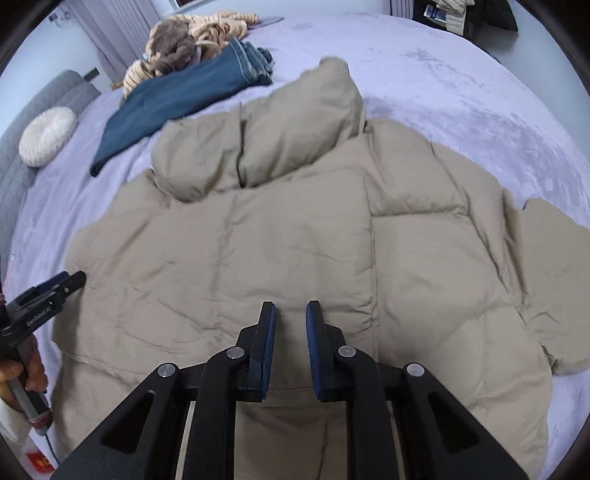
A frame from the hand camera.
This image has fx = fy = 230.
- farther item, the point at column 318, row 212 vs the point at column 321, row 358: The point at column 318, row 212
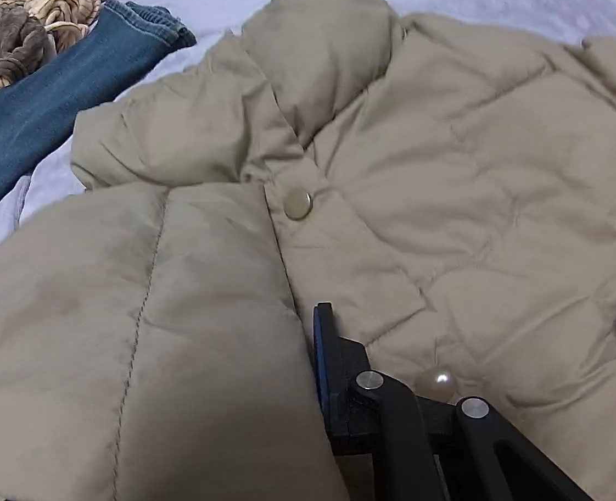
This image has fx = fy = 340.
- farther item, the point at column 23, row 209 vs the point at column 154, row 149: The point at column 23, row 209
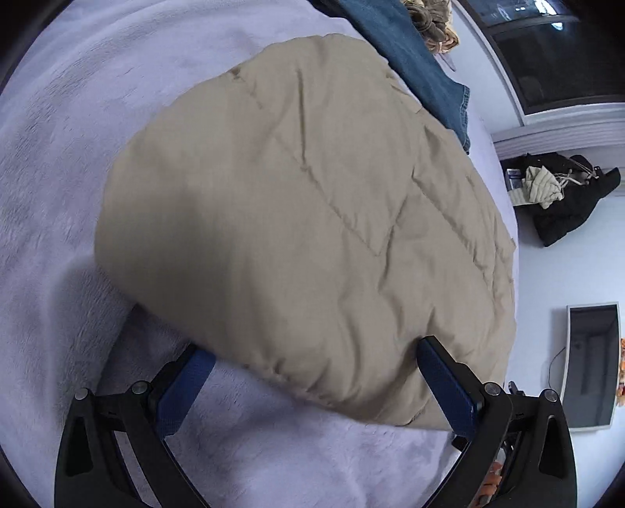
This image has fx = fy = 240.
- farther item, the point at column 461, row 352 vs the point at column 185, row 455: The point at column 461, row 352
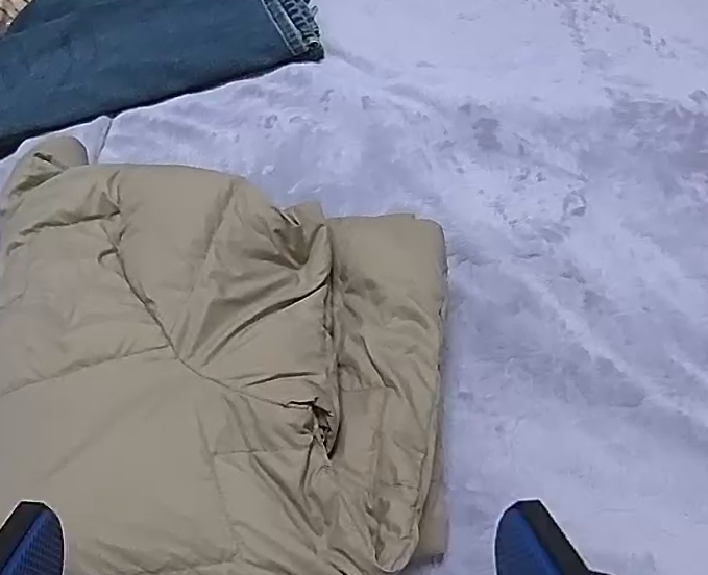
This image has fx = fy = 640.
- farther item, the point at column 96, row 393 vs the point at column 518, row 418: The point at column 518, row 418
